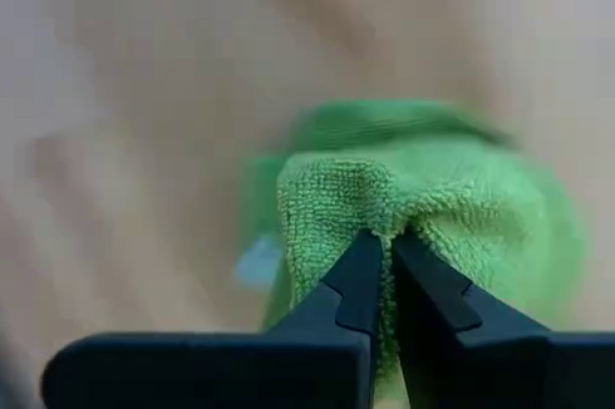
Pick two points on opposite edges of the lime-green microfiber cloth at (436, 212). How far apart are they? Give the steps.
Physical size ≈ 17.5 cm
Edge pixels: (249, 214), (571, 211)
Apparent size = √((571 − 249)² + (214 − 211)²) = 322 px
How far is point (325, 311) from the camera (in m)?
0.064
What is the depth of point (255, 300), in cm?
22.7
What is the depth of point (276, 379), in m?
0.035
